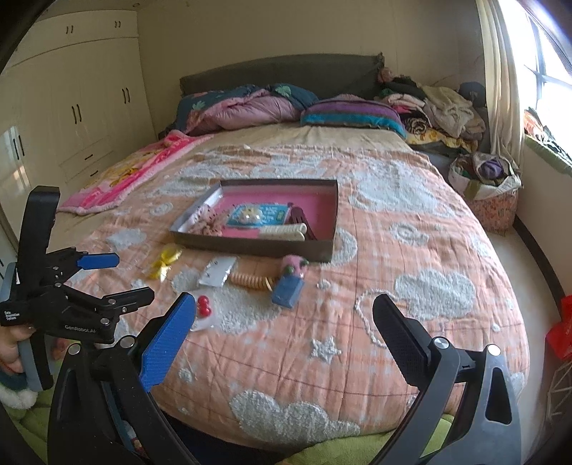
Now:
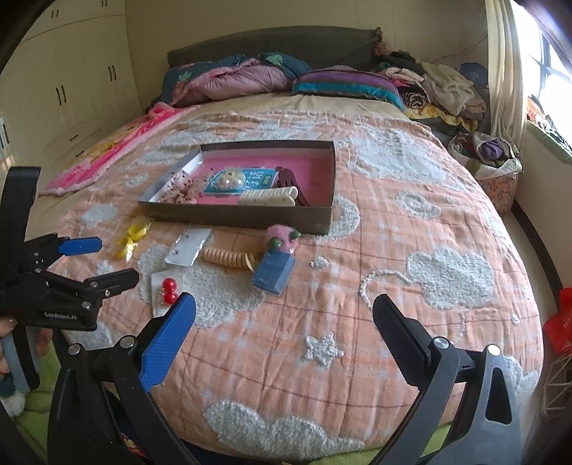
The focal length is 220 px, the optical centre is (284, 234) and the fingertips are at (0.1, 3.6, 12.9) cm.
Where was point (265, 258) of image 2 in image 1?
[281, 280]
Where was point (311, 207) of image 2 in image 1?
[318, 241]
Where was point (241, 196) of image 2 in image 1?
[261, 231]
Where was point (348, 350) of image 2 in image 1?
[345, 349]
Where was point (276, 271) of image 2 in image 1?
[289, 290]
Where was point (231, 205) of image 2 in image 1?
[252, 239]
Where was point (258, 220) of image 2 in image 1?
[274, 250]
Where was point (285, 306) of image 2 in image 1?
[296, 317]
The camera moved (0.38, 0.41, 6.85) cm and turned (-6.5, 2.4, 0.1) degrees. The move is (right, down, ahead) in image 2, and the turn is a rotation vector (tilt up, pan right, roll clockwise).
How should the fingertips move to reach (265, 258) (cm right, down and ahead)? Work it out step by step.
Same point in image 1: (281, 280)
Lens distortion: small
Without the rotation = (281, 280) rotated by (6.5, -2.4, -0.1) degrees = (272, 255)
Shift in x = 272 - 265 = 7 px, too small to triangulate
Depth by eye ≈ 22.7 cm
Right of the camera = (x - centre x) · depth / focal length = (265 - 284) · 22.7 / 220 = -2.0 cm
Down from the camera = (y - centre y) · depth / focal length = (258 - 234) · 22.7 / 220 = 2.5 cm
Offset = (right, down, depth) - fingertips = (-2.0, 2.5, 22.7) - (0.1, 3.6, 12.9) = (-2.1, -1.1, 9.8) cm
If I closed now, would that point be between the fingertips? no
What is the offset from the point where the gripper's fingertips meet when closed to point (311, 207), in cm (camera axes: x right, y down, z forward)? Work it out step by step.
Same point in image 1: (318, 241)
Lens distortion: small
Without the rotation = (318, 241) rotated by (6.5, -2.4, -0.1) degrees = (309, 216)
Shift in y = 216 - 207 = 9 px, too small to triangulate
Depth by eye ≈ 24.6 cm
Right of the camera = (x - centre x) · depth / focal length = (311 - 284) · 24.6 / 220 = 3.0 cm
Down from the camera = (y - centre y) · depth / focal length = (207 - 234) · 24.6 / 220 = -3.0 cm
Offset = (right, down, depth) - fingertips = (3.0, -3.0, 24.6) - (0.1, 3.6, 12.9) = (2.9, -6.6, 11.7) cm
If I closed now, would that point be between the fingertips? no
